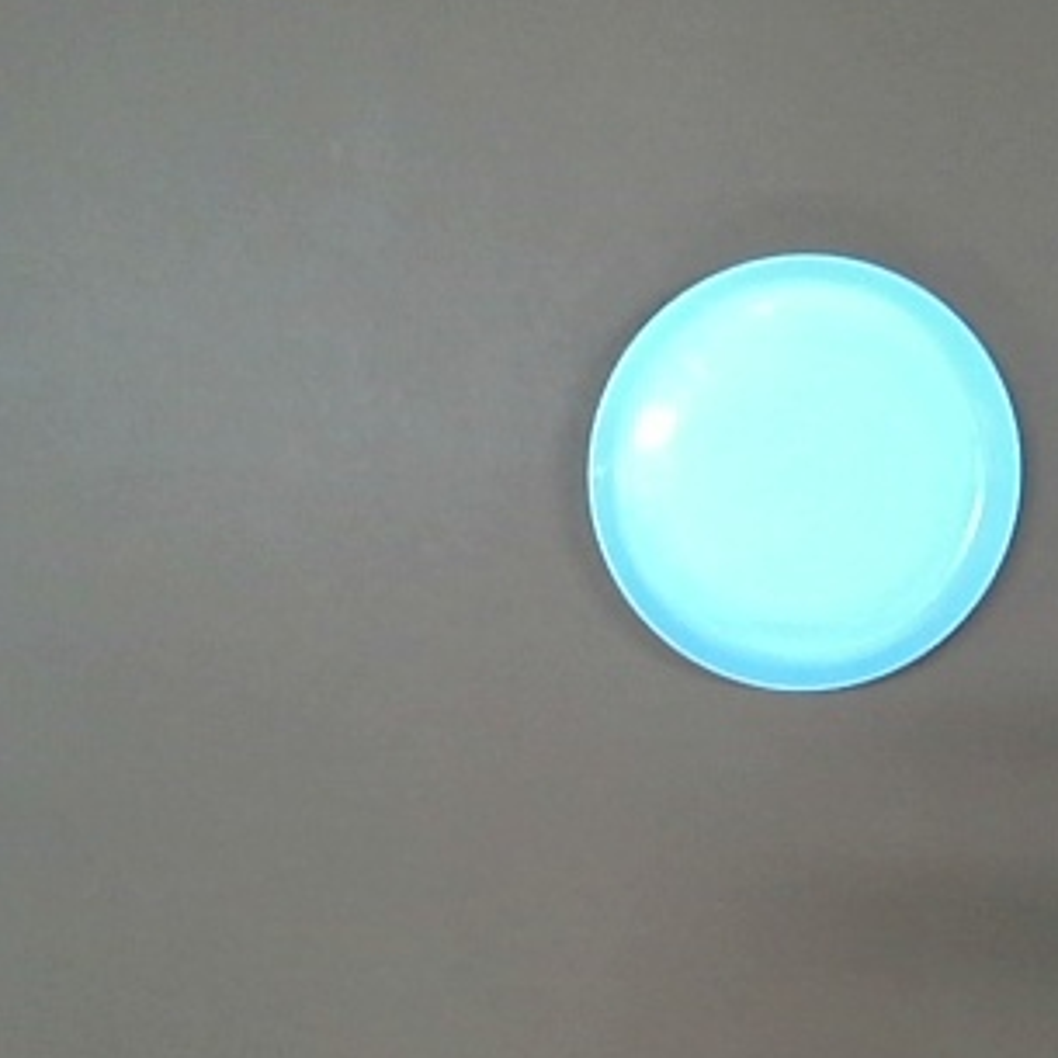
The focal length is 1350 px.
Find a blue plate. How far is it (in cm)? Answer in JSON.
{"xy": [806, 431], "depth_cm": 58.9}
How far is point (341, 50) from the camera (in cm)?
57.7
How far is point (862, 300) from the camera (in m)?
0.58
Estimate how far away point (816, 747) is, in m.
0.61
